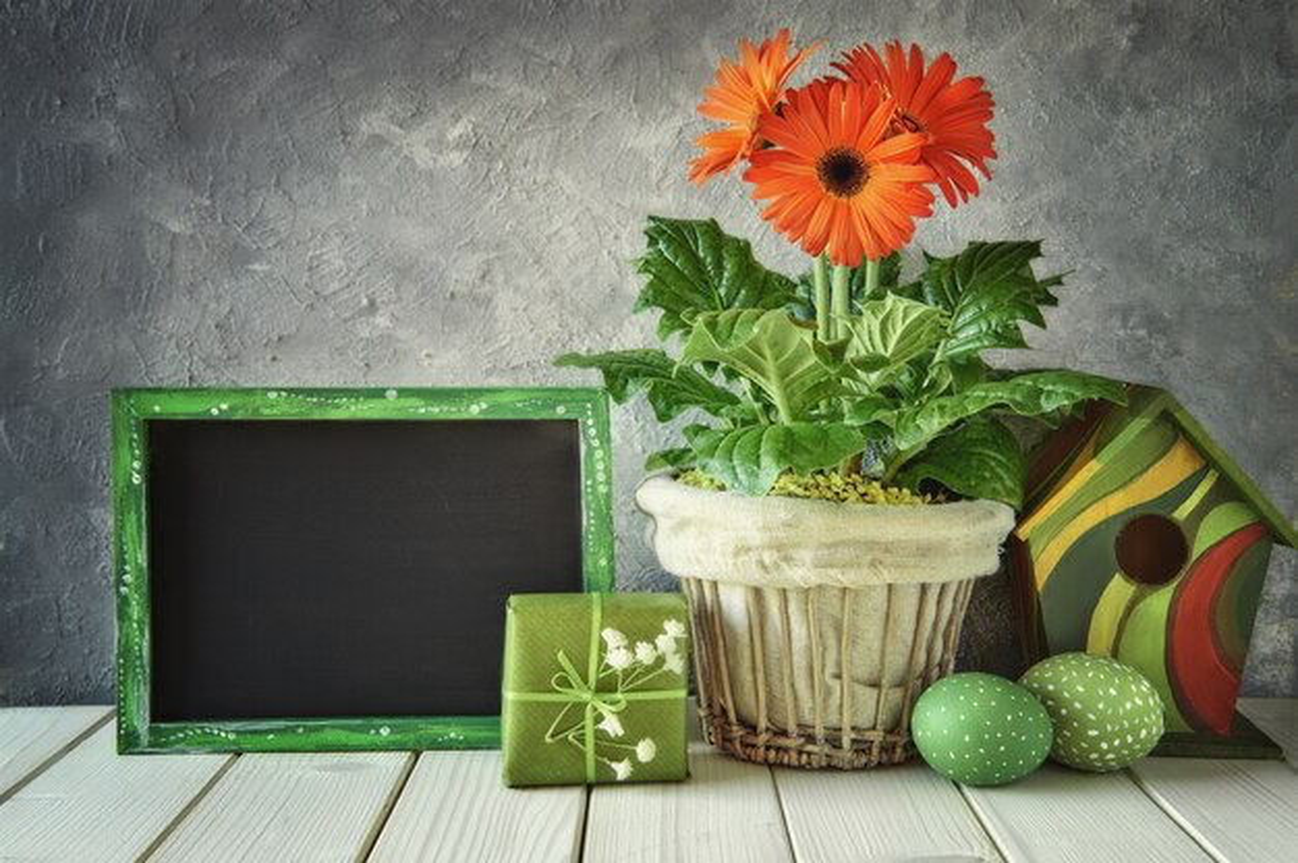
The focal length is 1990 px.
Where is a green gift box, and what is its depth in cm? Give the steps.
Pixel: (594, 689)
Endpoints: (556, 783), (633, 594)
Span in pixels = sqrt((633 - 556)^2 + (783 - 594)^2) = 204 px
Physical span ≈ 8.7 cm
Distance from the camera = focal length * physical span / span in pixels = 1990 * 8.7 / 204 = 84.9 cm
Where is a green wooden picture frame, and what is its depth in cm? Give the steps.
Pixel: (320, 409)
Endpoints: (117, 633), (606, 422)
Span in pixels = sqrt((606 - 117)^2 + (633 - 422)^2) = 533 px
Physical span ≈ 24.0 cm
Distance from the camera = focal length * physical span / span in pixels = 1990 * 24.0 / 533 = 89.6 cm
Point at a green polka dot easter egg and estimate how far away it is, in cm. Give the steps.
Pixel: (981, 729)
Endpoints: (911, 718), (1050, 741)
Span in pixels = sqrt((1050 - 911)^2 + (741 - 718)^2) = 141 px
Physical span ≈ 5.9 cm
Distance from the camera = focal length * physical span / span in pixels = 1990 * 5.9 / 141 = 83.3 cm
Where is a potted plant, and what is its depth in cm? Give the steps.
Pixel: (832, 405)
Endpoints: (813, 766), (857, 50)
Span in pixels = sqrt((857 - 813)^2 + (766 - 50)^2) = 717 px
Physical span ≈ 31.1 cm
Distance from the camera = focal length * physical span / span in pixels = 1990 * 31.1 / 717 = 86.3 cm
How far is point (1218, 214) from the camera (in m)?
0.988
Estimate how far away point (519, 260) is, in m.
0.986
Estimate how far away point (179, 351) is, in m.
0.978
